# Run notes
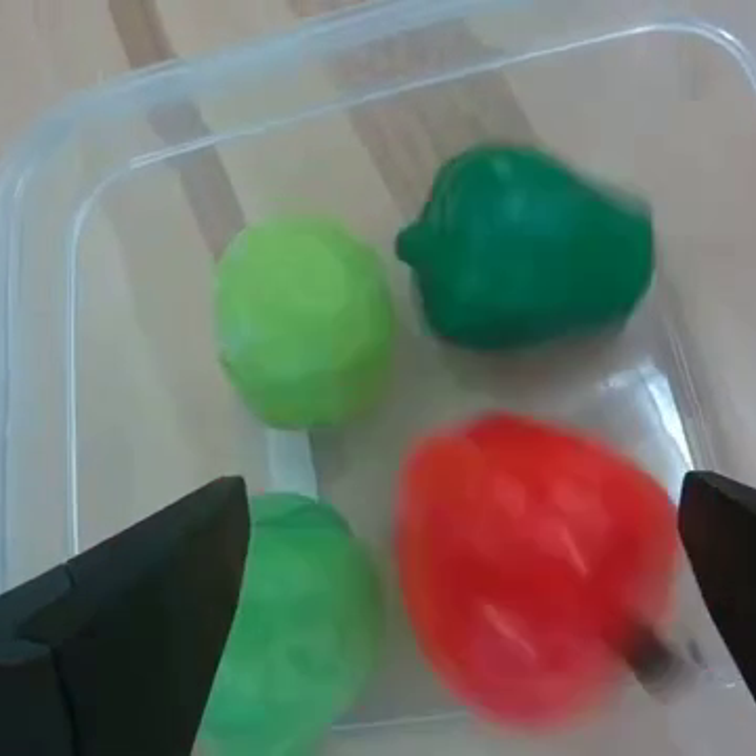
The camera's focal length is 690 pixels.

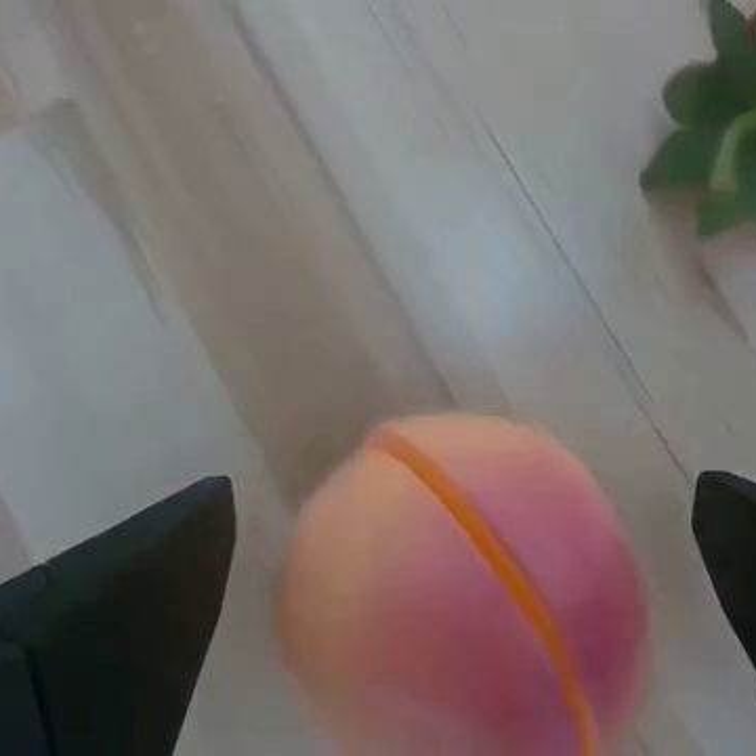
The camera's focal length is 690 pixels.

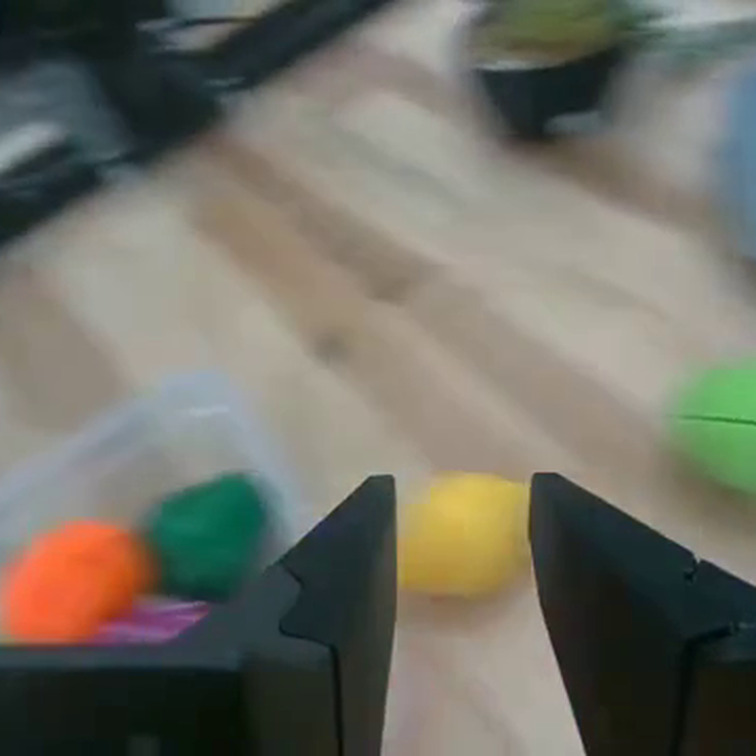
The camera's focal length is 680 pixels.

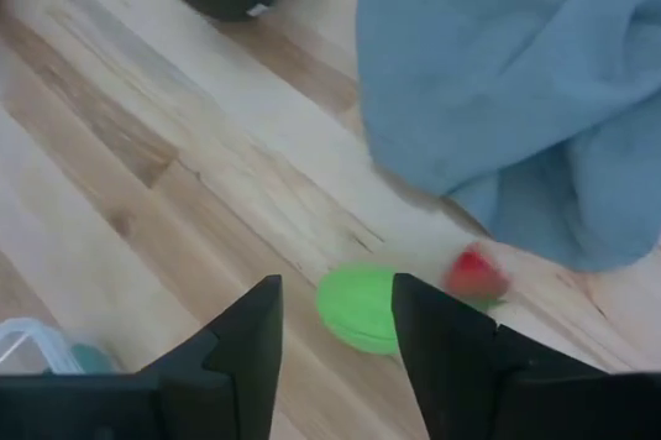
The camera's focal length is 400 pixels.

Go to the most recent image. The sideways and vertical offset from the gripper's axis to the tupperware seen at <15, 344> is 19.9 cm left and 11.3 cm down.
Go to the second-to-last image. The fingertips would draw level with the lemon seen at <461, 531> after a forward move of 11.1 cm.
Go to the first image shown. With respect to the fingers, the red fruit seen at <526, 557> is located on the right.
